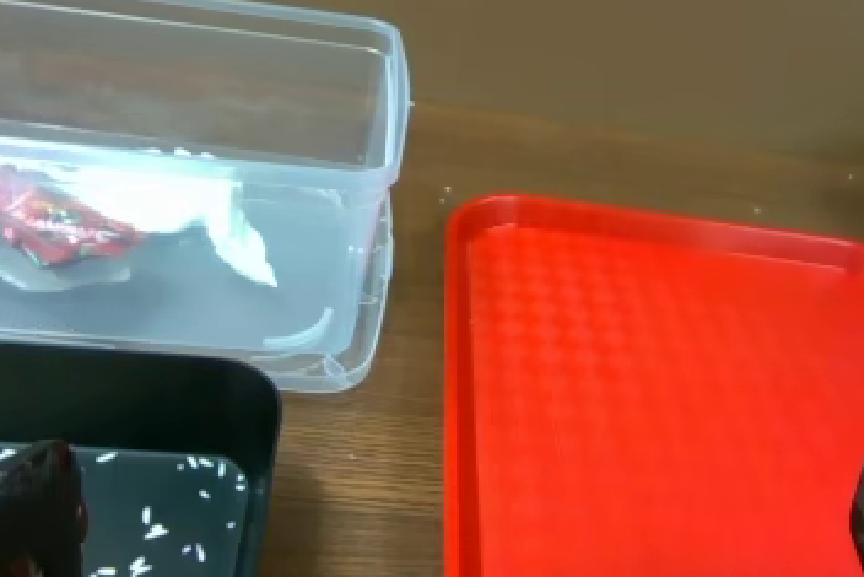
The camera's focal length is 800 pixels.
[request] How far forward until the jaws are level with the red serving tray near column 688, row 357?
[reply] The red serving tray near column 688, row 357 is 25.4 cm ahead.
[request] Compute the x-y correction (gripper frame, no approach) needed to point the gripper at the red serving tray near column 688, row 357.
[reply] It's 10.7 cm right and 17.3 cm down in the gripper's frame.
